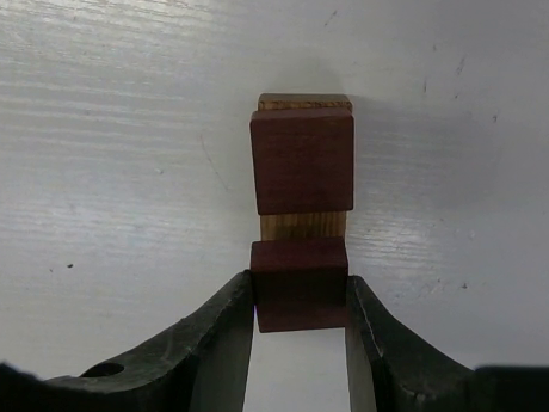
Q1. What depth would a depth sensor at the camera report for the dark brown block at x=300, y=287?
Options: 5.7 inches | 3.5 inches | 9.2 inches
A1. 5.7 inches

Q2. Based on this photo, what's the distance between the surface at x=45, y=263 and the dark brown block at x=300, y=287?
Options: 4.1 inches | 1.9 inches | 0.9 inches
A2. 4.1 inches

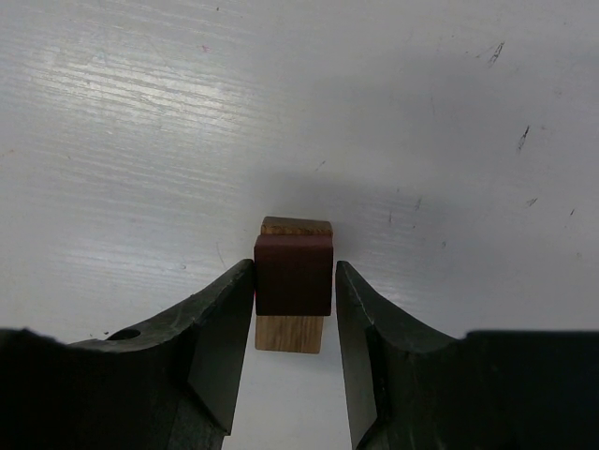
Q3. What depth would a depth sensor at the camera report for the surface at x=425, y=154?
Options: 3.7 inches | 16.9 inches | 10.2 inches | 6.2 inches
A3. 6.2 inches

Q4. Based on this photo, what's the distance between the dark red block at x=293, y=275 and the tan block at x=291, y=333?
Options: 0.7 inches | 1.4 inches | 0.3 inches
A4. 1.4 inches

